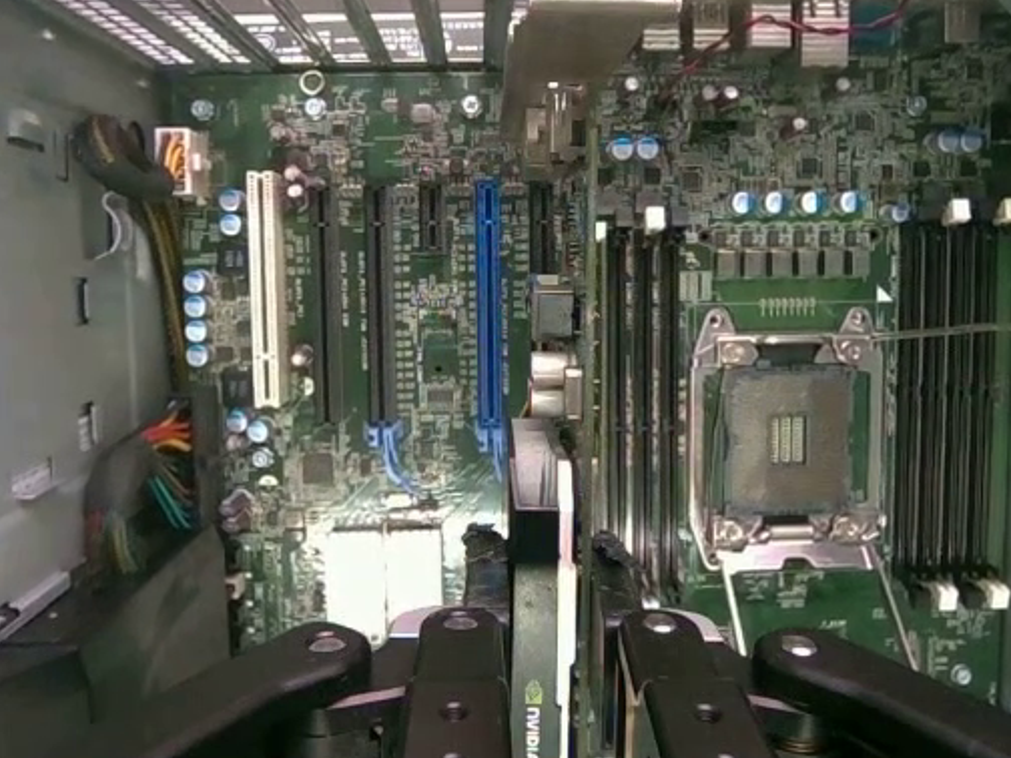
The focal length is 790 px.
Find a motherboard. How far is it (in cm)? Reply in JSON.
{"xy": [761, 265], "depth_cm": 30.1}
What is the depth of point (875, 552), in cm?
30.3
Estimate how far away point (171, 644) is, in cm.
23.8
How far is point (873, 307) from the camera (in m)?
0.307
